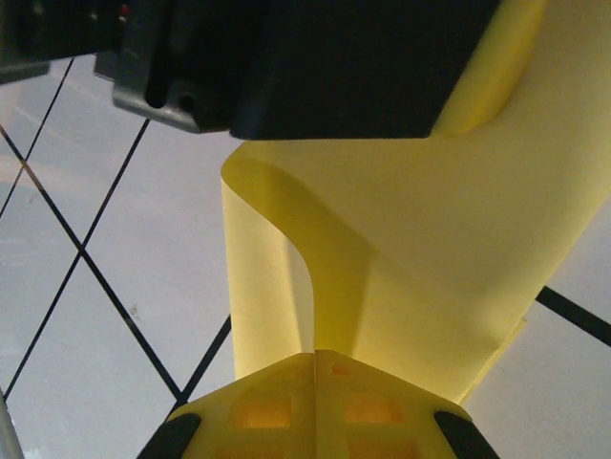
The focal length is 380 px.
**Q: distance between pixel (x=27, y=361) and pixel (x=187, y=298)? (Unit: cm) No need to be exact. Don't use digits.**
Thirteen centimetres.

**Distance of pixel (x=187, y=298) from the lens? (Unit: cm) No need to be exact. Don't use digits.**
Fourteen centimetres.

**Work out how far pixel (x=318, y=268) is from pixel (x=157, y=272). (Unit: cm) No need to be exact. Don't use digits.**
Eight centimetres.

**Find the real distance, not the image one, between pixel (x=437, y=414) and pixel (x=182, y=57). (Unit: cm) No need to be exact. Don't use digits.**
Seven centimetres.

**Ranking pixel (x=318, y=268) and pixel (x=182, y=57) by distance from the camera, which comes out farther?**
Pixel (x=318, y=268).

